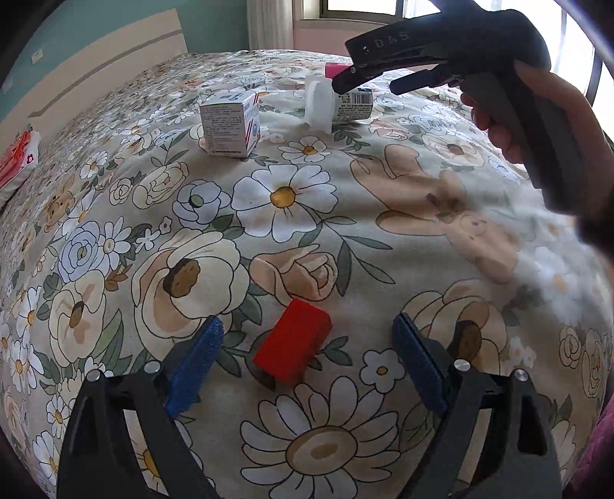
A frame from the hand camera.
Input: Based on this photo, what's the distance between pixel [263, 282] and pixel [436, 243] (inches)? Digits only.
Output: 4.5
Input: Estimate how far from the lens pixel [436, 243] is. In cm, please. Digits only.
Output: 13.9
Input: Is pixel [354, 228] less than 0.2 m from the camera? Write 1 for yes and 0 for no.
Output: 1
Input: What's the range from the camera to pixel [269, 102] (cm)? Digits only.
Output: 28.3
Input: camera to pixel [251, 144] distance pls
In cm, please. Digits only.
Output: 20.4
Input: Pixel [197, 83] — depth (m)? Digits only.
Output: 0.440
